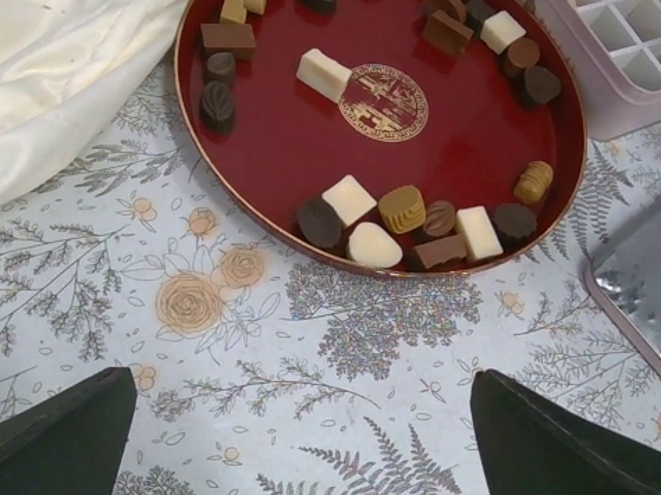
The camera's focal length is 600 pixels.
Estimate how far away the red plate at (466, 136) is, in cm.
44.0
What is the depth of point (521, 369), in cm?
38.8
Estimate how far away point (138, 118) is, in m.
0.40
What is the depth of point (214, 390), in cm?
34.3
